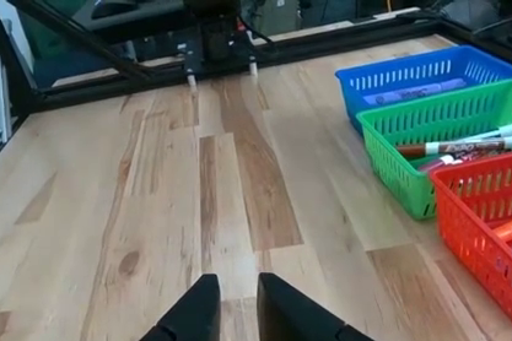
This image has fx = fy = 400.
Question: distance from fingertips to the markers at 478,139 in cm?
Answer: 35.0 centimetres

